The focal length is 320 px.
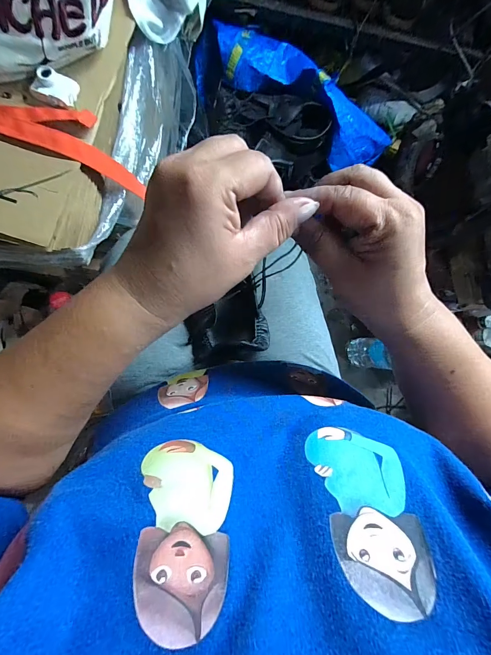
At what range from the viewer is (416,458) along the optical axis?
187mm

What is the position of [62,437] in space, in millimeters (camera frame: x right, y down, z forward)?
(-121, 72, 209)

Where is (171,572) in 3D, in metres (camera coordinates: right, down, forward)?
(-0.034, 0.111, 0.143)

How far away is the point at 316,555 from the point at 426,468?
82mm

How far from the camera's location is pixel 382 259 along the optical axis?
19.7 cm

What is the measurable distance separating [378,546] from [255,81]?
0.81 meters

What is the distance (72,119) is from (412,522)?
17.99 inches

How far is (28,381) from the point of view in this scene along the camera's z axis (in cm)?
18.3

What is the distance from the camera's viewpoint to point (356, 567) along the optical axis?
0.14m

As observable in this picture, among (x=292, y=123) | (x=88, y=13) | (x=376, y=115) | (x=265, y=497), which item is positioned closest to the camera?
(x=265, y=497)

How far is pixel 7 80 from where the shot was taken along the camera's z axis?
13.58 inches

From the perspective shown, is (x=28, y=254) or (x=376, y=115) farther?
(x=376, y=115)

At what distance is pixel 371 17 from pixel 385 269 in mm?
732

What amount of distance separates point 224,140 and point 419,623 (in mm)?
244

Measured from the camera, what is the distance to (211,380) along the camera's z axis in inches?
11.17

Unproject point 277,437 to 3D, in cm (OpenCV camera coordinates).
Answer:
(2.0, 6.9, 20.0)

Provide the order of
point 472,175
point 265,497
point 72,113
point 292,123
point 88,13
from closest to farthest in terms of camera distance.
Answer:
point 265,497 → point 88,13 → point 72,113 → point 472,175 → point 292,123

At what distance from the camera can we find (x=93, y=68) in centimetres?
36.3

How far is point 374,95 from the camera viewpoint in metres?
0.81

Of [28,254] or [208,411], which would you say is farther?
[28,254]

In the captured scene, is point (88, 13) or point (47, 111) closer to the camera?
point (88, 13)

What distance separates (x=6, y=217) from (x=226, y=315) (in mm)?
260

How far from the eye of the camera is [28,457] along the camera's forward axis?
7.79 inches
